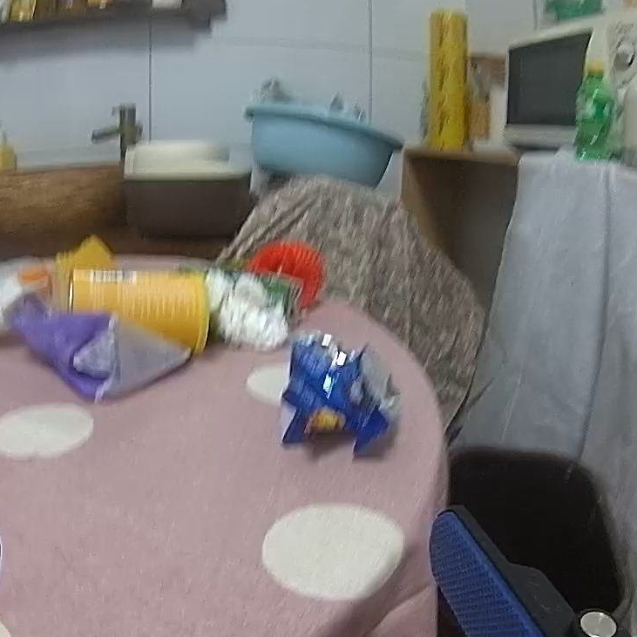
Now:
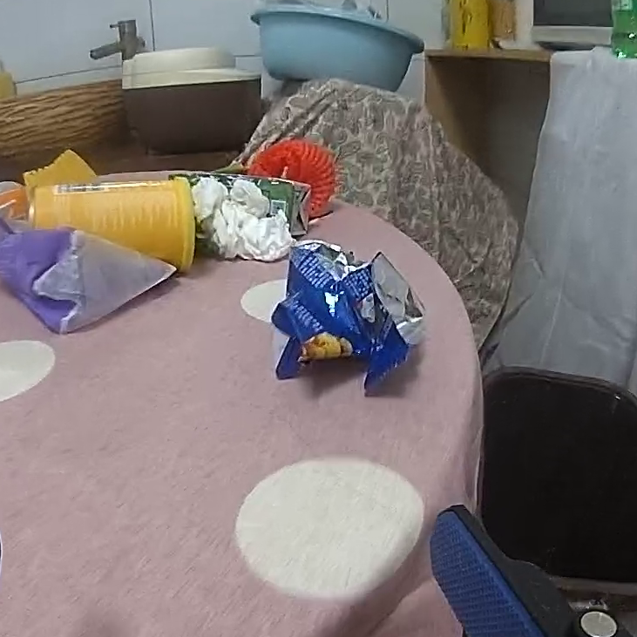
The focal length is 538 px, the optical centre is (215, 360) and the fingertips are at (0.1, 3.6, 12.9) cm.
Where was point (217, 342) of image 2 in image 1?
[229, 416]
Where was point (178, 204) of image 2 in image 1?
[196, 298]
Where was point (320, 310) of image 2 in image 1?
[321, 391]
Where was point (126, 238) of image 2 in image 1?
[152, 324]
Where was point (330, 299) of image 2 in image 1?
[328, 382]
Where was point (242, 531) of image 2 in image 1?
[267, 556]
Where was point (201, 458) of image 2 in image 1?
[228, 505]
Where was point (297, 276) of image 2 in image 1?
[299, 364]
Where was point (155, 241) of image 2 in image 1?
[175, 329]
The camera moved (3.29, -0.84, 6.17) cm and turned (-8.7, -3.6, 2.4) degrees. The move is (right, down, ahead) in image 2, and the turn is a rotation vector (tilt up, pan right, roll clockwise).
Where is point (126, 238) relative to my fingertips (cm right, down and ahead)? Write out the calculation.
Match in image 1: (152, 324)
Lens distortion: small
With the camera's turn undone = (152, 324) rotated by (8.7, 3.6, -2.4) degrees = (182, 243)
Parallax in x = 182 - 126 = 56 px
Pixels from centre = 182 - 215 = -33 px
Depth = (focal length · move right - pixels from centre · move ahead) / parallax = (538 · 3.29 - (-33) · 6.17) / 56 = (1770.02 - (-203.61)) / 56 = 1973.63 / 56 = 35.2 cm
Right of the camera ≈ -6.0 cm
Down from the camera ≈ -8.2 cm
Offset = (right, down, depth) - fingertips = (-6.0, -8.2, 35.2) - (0.1, 3.6, 12.9) = (-6.1, -11.8, 22.3) cm
Between the fingers? no
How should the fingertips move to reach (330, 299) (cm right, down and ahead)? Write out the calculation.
Match in image 1: (328, 382)
Lens distortion: small
With the camera's turn undone = (328, 382) rotated by (8.7, 3.6, -2.4) degrees = (364, 294)
Parallax in x = 364 - 330 = 34 px
Pixels from centre = 364 - 215 = 149 px
Depth = (focal length · move right - pixels from centre · move ahead) / parallax = (538 · 3.29 - 149 · 6.17) / 34 = (1770.02 - 919.33) / 34 = 850.69 / 34 = 25.0 cm
Right of the camera ≈ 5.5 cm
Down from the camera ≈ -2.9 cm
Offset = (right, down, depth) - fingertips = (5.5, -2.9, 25.0) - (0.1, 3.6, 12.9) = (5.4, -6.5, 12.1) cm
Between the fingers? no
